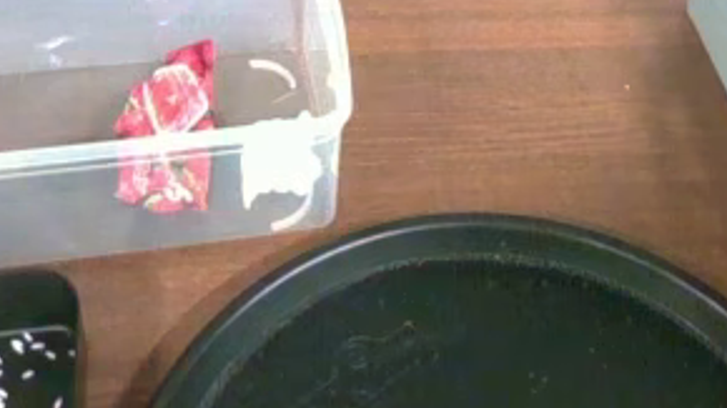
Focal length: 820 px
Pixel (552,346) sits 17.1 in from the camera.
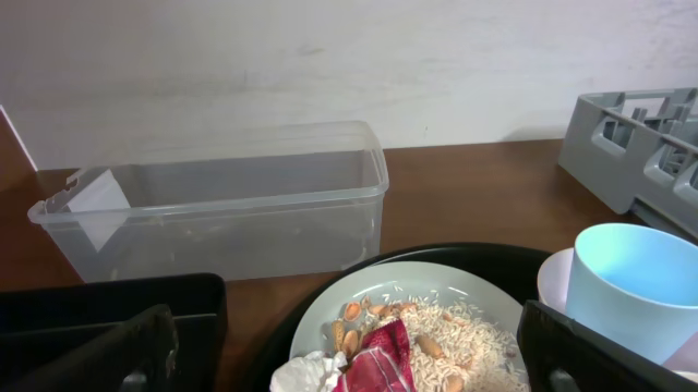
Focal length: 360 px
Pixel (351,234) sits 13.2 in from the camera.
